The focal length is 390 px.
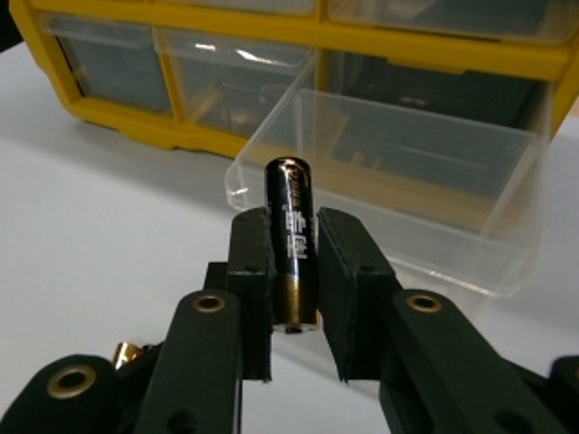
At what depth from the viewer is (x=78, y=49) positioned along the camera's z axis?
0.318m

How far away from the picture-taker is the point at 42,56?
12.69 inches

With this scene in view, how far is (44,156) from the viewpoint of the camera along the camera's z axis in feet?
1.118

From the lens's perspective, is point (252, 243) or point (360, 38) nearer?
point (252, 243)

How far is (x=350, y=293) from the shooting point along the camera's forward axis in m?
0.078

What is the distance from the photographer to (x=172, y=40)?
0.854 feet

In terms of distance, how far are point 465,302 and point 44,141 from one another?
37.6 cm

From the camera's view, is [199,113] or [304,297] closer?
[304,297]

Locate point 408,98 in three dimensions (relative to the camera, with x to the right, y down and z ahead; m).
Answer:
(0.071, -0.072, 0.244)

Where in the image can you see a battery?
(288, 237)

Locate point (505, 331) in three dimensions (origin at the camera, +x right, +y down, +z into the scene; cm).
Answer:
(11.7, 6.3, 22.3)

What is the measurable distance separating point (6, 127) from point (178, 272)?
0.921ft

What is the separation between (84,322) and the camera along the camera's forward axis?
0.751 feet

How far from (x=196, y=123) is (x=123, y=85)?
0.074 m

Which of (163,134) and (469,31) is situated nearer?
(469,31)

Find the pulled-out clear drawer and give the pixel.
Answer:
(408, 172)

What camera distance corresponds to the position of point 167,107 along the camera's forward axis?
32.2cm

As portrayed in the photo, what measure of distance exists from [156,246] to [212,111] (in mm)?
115

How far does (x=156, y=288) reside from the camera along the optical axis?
0.244 meters
